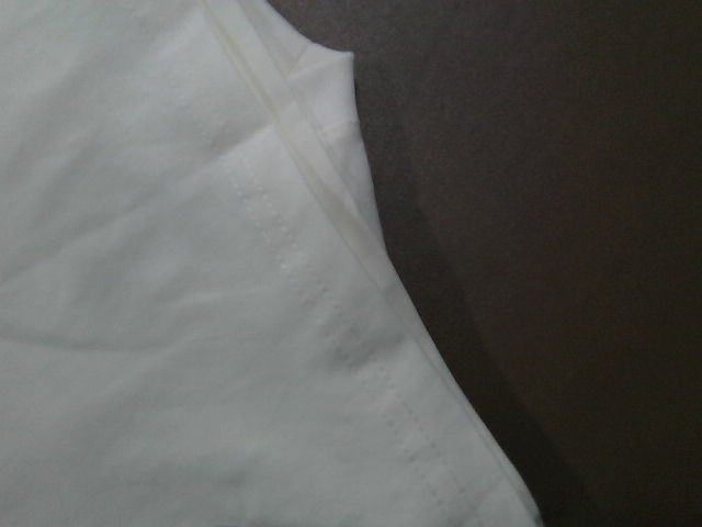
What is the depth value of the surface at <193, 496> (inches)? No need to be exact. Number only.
6
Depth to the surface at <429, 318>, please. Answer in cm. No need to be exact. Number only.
16
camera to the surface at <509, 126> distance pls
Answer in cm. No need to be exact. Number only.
16
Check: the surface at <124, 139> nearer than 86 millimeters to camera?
no
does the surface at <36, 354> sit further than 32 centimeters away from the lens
no
